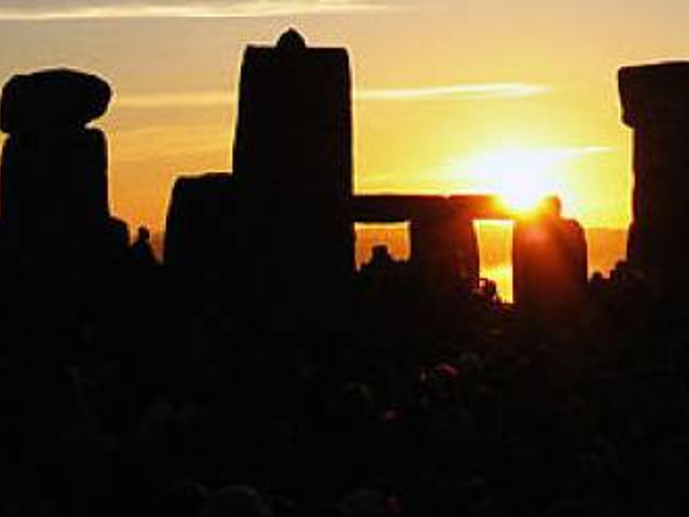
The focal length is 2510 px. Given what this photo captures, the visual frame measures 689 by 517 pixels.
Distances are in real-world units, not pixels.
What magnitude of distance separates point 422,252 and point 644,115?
5.01 meters

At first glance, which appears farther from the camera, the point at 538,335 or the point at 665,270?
the point at 665,270

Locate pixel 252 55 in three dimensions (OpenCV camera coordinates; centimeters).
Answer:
(-102, -226, 2796)

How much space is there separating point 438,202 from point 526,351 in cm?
1870

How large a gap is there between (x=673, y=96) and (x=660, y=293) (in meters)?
6.63

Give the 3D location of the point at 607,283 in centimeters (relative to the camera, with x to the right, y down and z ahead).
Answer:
(315, 30, 3004)

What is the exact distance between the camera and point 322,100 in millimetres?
28110

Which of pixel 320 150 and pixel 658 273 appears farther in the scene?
pixel 658 273

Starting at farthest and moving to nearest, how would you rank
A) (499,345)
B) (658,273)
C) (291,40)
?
(658,273)
(291,40)
(499,345)

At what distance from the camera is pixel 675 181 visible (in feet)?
114

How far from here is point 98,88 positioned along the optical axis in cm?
2830

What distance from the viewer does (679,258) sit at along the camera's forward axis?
1366 inches

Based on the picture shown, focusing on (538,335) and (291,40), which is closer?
(538,335)

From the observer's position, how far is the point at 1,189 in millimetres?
28229

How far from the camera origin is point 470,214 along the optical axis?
39.1m

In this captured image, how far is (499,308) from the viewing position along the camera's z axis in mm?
27528

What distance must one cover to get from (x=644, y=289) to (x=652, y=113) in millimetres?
7077

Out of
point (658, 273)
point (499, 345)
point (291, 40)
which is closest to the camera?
point (499, 345)

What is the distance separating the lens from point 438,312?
78.9ft

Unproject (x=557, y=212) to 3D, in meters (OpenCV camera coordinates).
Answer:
(3.24, -0.70, 38.14)

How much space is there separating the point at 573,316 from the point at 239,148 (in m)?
4.74

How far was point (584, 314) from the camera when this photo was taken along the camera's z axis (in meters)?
25.8

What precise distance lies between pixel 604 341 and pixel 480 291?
7216mm
